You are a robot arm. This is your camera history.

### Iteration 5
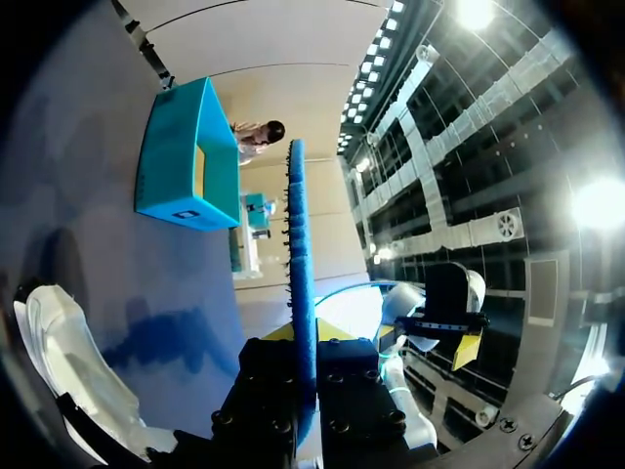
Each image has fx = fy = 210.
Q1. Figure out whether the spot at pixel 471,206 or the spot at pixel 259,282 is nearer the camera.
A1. the spot at pixel 259,282

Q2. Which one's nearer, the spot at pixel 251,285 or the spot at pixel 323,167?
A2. the spot at pixel 251,285

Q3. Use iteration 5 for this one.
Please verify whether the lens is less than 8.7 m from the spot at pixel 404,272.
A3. yep


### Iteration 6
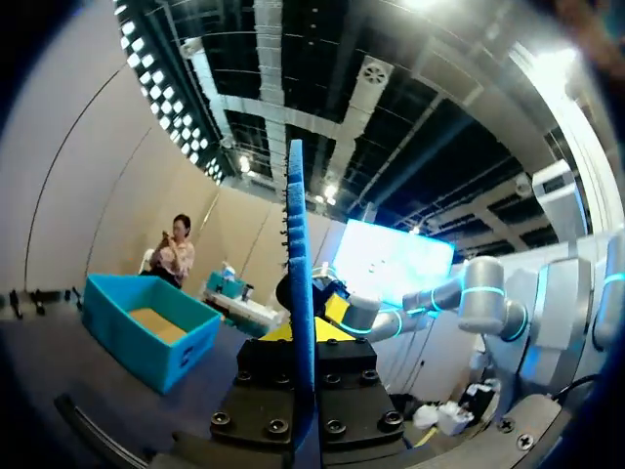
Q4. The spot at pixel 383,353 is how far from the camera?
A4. around 1.98 m

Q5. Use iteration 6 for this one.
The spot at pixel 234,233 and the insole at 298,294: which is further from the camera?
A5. the spot at pixel 234,233


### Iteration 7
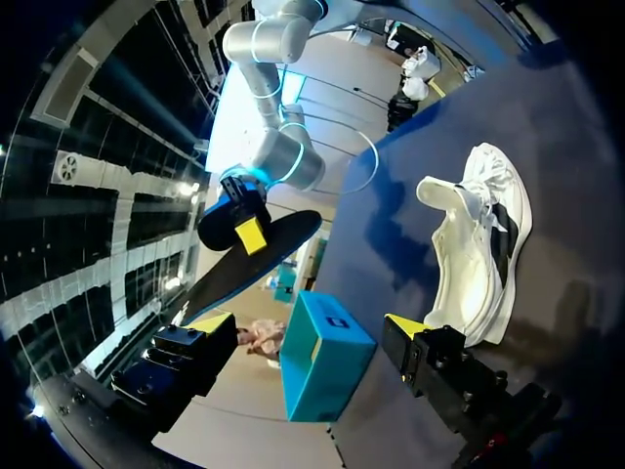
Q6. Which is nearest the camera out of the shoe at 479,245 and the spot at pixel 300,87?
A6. the shoe at 479,245

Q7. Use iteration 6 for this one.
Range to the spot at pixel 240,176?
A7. around 7.15 m

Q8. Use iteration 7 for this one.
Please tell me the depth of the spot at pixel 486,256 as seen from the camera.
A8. around 0.15 m

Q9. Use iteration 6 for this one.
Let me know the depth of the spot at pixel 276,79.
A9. around 3.43 m

